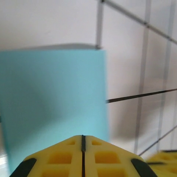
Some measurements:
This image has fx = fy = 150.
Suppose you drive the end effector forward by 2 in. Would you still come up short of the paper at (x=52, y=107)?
no
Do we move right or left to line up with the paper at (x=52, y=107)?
It's left for the paper at (x=52, y=107).
